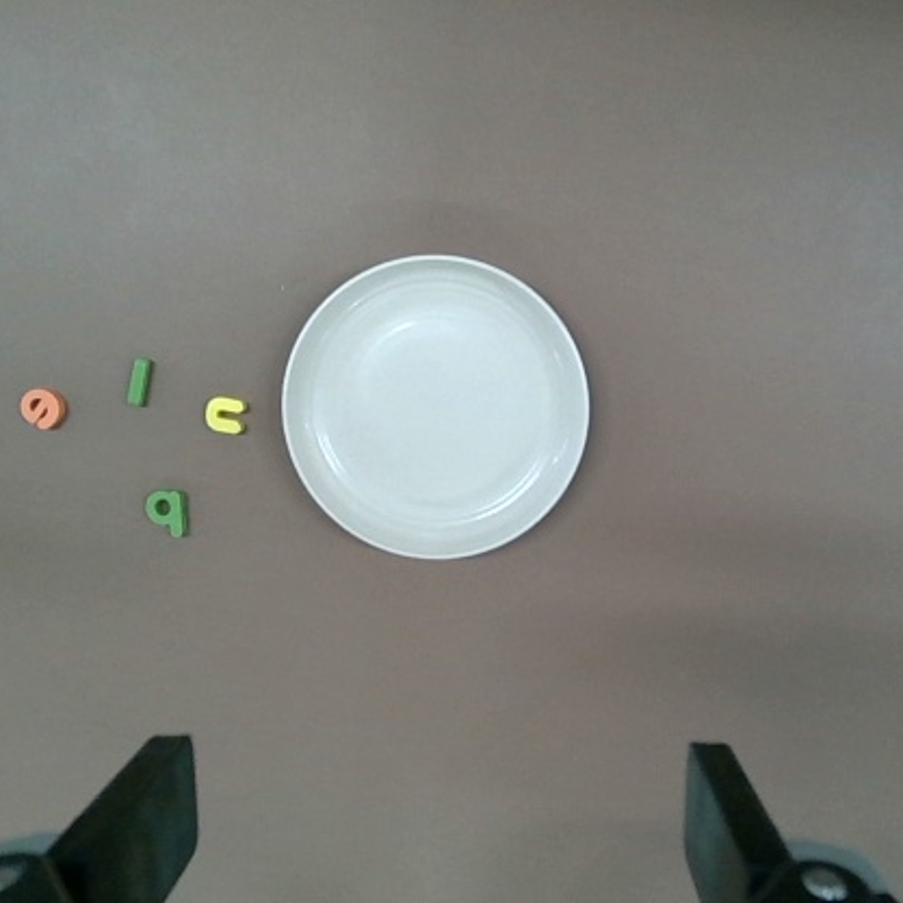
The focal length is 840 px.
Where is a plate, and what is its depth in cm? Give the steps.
Position in the image: (434, 393)
Edges: (282, 407), (587, 407)
Span in the image = 587 − 282 = 305 px
True span ≈ 19.8 cm
Depth = focal length × true span / span in the image = 840 × 19.8 / 305 = 54.5 cm
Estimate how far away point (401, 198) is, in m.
0.54
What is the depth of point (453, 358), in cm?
55.5
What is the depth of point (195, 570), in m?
0.58
